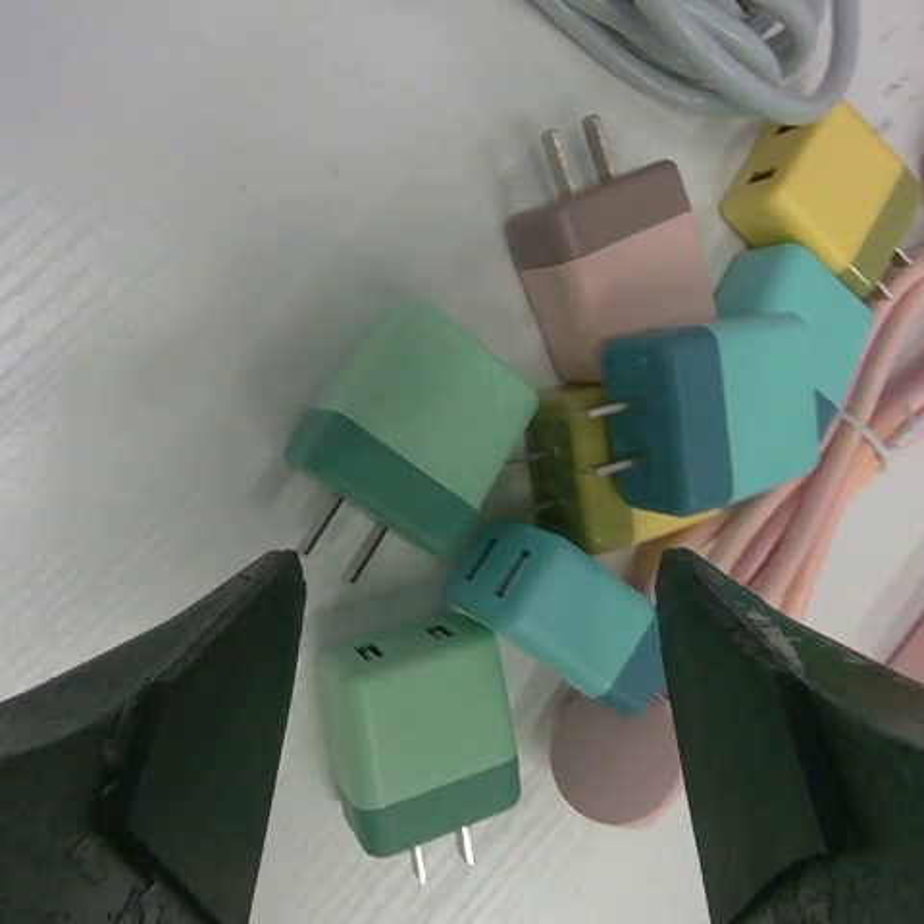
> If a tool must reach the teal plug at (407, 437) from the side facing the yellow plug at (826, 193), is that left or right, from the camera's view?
right
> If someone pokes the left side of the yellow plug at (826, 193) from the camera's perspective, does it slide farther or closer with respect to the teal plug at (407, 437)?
farther
